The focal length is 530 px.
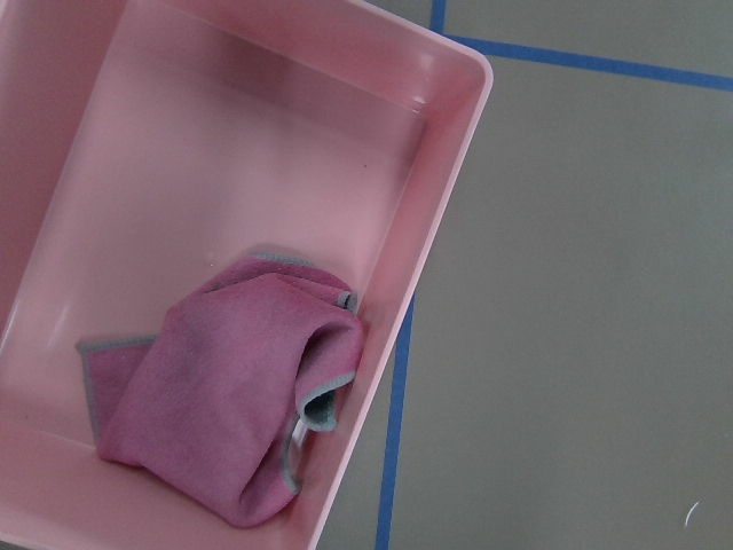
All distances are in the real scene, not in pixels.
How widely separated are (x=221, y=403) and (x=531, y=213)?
0.26m

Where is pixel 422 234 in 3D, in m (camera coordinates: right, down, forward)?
(0.031, -0.022, 0.301)

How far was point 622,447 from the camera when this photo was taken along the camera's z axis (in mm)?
417

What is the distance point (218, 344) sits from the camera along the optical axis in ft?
1.13

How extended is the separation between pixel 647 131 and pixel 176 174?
1.150 ft

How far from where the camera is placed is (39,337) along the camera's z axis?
0.36 metres

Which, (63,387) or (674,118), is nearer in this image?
(63,387)

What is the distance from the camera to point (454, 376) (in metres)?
0.40

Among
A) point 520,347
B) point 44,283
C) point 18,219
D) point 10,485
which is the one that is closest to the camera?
point 10,485

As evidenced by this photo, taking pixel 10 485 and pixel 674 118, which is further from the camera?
pixel 674 118

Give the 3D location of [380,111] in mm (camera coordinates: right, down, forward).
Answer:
(9, -116, 379)

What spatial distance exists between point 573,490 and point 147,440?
1.049 ft

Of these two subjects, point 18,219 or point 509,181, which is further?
point 509,181

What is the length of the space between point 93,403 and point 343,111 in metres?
0.27

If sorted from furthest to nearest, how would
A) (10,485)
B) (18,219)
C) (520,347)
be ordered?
(520,347)
(18,219)
(10,485)

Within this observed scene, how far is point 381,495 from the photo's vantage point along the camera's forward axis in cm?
39.7

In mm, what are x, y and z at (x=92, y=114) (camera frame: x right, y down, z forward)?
(-187, -108, 358)

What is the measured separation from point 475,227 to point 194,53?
0.23 m

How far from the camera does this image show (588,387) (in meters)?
0.41

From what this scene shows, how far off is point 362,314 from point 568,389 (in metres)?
0.17

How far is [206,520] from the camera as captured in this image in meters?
0.34

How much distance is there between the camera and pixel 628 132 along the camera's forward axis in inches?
15.87

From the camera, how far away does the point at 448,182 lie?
0.29 m
